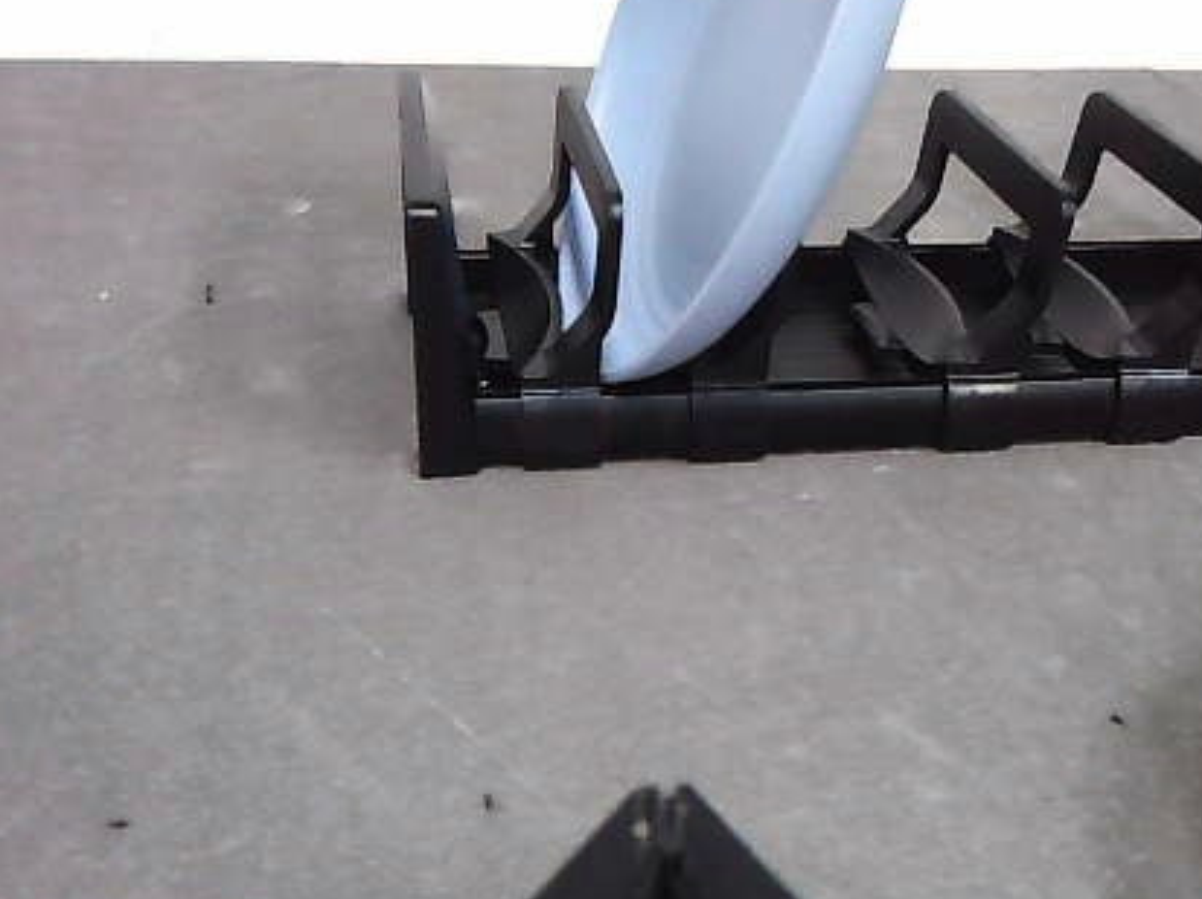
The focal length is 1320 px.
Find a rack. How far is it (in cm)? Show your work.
Pixel: (1025, 336)
Opposite edges: (978, 111), (994, 445)
Size in the image = √((994 - 978)² + (445 - 111)²) = 334 px
Actual size ≈ 11.2 cm
Distance from the camera = focal length · actual size / size in the image = 1320 · 11.2 / 334 = 44.3 cm
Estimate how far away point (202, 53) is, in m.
0.67
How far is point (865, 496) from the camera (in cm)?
38.1
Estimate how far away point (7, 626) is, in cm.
30.9
